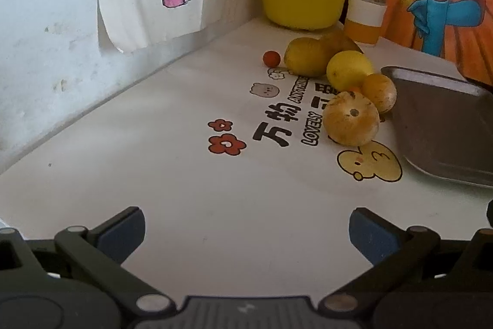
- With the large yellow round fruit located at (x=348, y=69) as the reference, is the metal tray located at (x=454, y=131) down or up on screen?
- down
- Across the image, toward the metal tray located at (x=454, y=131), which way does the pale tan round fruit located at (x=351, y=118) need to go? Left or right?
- right
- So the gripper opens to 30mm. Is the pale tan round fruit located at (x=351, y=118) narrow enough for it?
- no
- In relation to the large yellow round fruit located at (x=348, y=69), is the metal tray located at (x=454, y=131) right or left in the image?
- right
